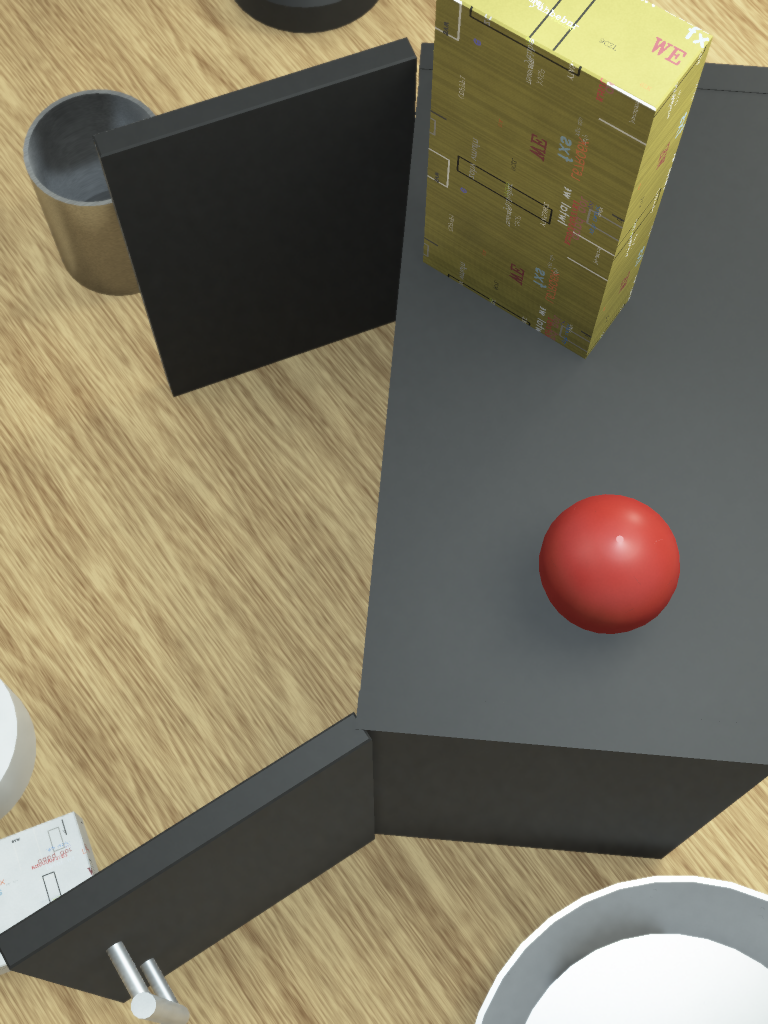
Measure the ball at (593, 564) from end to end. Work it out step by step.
True size ≈ 5.5 cm
Opposite edges: (539, 564), (679, 564)
Size in the image = 679 - 539 = 140 px
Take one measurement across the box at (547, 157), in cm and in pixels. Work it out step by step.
True size ≈ 9.7 cm
Opposite edges: (430, 120), (662, 194)
Size in the image = √((662 - 430)² + (194 - 120)²) = 244 px
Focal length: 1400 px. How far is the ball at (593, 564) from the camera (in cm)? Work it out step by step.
Distance = focal length · true size / size in the image = 1400 · 5.5 / 140 = 55.0 cm
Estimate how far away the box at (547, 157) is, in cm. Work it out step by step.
Distance = focal length · true size / size in the image = 1400 · 9.7 / 244 = 55.7 cm
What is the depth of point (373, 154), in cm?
76.2
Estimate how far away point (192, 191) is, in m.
0.731
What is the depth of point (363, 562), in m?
0.880
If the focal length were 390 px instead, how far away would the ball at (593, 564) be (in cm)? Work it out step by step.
Distance = focal length · true size / size in the image = 390 · 5.5 / 140 = 15.3 cm
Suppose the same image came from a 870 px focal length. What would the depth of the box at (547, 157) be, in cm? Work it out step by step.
Distance = focal length · true size / size in the image = 870 · 9.7 / 244 = 34.6 cm
